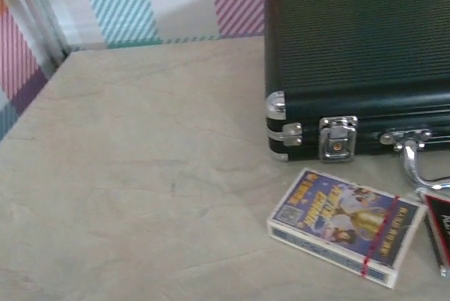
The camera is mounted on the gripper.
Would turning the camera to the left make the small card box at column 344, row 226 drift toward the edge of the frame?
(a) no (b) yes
(b)
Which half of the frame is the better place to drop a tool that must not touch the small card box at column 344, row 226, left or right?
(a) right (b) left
(b)
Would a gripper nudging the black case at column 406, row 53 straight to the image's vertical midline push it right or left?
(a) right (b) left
(b)
